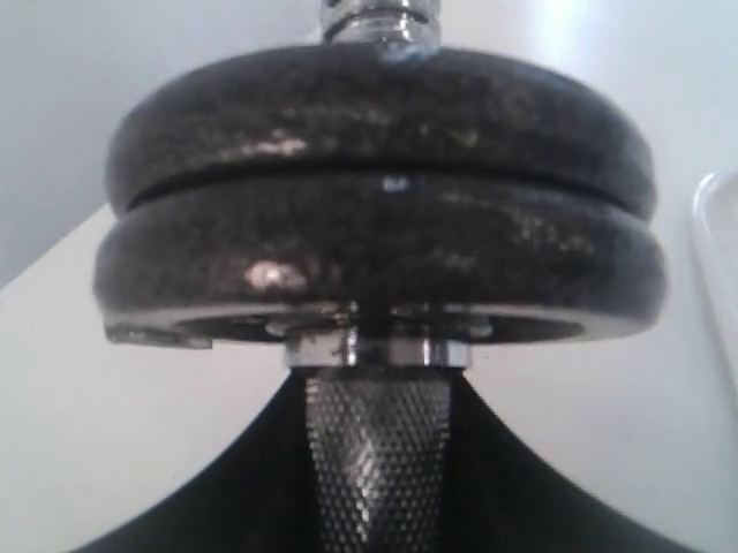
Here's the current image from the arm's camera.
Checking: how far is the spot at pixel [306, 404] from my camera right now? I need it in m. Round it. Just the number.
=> 0.09
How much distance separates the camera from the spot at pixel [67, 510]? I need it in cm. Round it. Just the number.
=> 23
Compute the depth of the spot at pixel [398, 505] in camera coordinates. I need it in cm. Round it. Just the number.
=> 8
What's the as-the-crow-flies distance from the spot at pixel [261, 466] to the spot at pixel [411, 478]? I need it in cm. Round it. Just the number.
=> 2
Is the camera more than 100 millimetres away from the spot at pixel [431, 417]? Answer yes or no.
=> No.
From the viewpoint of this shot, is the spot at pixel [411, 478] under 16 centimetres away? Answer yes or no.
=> Yes.
